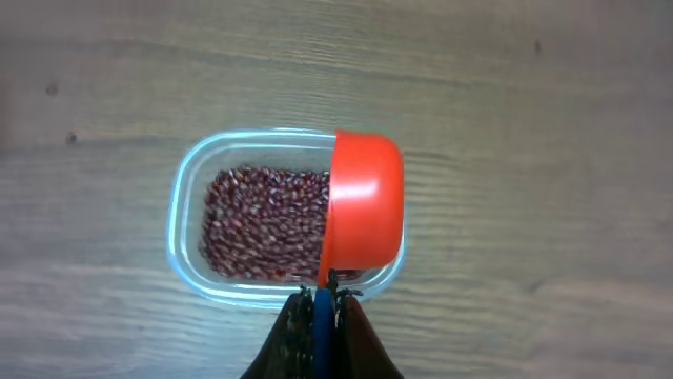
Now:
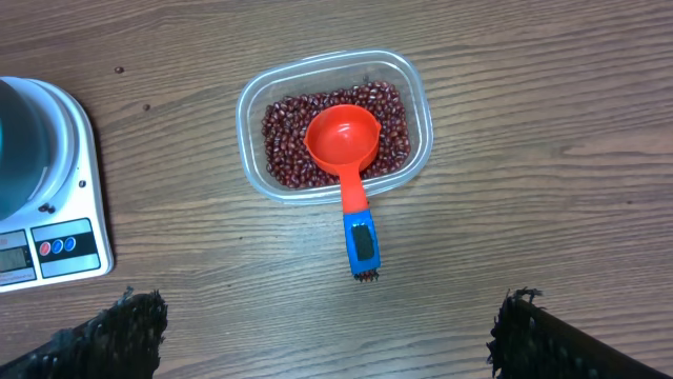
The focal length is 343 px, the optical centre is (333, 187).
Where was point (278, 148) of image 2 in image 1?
[219, 224]
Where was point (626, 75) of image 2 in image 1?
[594, 220]
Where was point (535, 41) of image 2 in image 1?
[513, 167]
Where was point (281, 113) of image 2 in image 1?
[234, 182]
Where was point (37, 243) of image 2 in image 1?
out of view
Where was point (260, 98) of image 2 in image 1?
[214, 160]
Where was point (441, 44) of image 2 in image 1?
[421, 149]
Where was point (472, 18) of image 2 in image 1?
[455, 131]
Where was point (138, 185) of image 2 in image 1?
[22, 232]
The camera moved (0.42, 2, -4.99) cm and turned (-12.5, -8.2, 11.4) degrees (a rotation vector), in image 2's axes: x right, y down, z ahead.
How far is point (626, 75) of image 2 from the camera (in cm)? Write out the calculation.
Match in image 1: (594, 220)
Lens distortion: small
Without the rotation = (594, 220) rotated by (12.5, 8.2, -11.4) degrees = (682, 78)
Shift in x = 682 - 626 = 56 px
Pixels from centre = 682 - 333 = 349 px
Depth = (focal length * move right - pixels from centre * move ahead) / shift = (343 * 0.42 - 349 * (-4.99)) / 56 = (144.06 - (-1741.51)) / 56 = 1885.57 / 56 = 33.7 cm
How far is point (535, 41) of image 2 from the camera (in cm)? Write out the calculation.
Match in image 1: (513, 167)
Lens distortion: small
Without the rotation = (513, 167) rotated by (12.5, 8.2, -11.4) degrees = (576, 38)
Shift in x = 576 - 535 = 41 px
Pixels from centre = 576 - 333 = 243 px
Depth = (focal length * move right - pixels from centre * move ahead) / shift = (343 * 0.42 - 243 * (-4.99)) / 41 = (144.06 - (-1212.57)) / 41 = 1356.63 / 41 = 33.1 cm
